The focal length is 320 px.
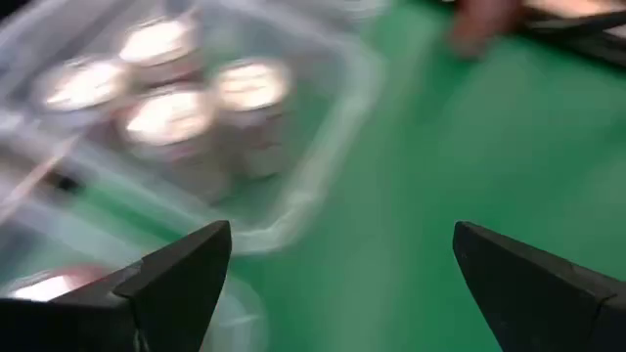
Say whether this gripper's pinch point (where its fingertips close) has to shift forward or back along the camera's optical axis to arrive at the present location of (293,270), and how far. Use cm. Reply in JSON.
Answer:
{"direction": "forward", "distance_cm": 20.2}

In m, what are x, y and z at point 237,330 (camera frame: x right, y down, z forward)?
(-0.071, 0.137, 0.287)

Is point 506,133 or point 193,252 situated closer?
point 193,252

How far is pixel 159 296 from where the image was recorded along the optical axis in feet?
0.216

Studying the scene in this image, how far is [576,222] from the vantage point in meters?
0.359

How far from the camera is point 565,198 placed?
1.211 ft

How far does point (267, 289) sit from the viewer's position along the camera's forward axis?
0.303m

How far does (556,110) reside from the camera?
0.416m

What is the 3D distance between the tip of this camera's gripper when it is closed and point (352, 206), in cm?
23.4

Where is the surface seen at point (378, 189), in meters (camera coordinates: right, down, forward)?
(0.069, 0.011, 0.352)

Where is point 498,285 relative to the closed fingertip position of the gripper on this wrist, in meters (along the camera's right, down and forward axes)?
(0.039, 0.009, -0.025)

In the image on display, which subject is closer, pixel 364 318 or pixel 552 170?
pixel 364 318

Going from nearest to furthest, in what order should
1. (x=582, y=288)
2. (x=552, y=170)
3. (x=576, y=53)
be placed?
(x=582, y=288), (x=552, y=170), (x=576, y=53)

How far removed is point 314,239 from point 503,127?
0.921ft

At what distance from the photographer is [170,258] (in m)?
0.075

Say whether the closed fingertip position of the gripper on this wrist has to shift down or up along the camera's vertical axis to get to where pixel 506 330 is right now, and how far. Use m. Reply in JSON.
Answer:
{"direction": "down", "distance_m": 0.021}

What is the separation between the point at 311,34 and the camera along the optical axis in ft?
1.342

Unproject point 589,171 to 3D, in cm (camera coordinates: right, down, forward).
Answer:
(33.7, -0.9, 38.6)

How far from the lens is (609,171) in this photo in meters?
0.388

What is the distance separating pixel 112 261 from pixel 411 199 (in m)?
0.309

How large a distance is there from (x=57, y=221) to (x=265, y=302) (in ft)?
0.720

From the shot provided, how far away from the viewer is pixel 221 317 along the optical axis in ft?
0.951

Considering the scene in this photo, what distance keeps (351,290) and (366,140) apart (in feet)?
0.557

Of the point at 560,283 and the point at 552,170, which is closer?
the point at 560,283

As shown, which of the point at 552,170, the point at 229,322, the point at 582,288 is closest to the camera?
the point at 582,288

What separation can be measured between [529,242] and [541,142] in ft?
0.445

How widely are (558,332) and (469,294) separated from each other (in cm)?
28.4
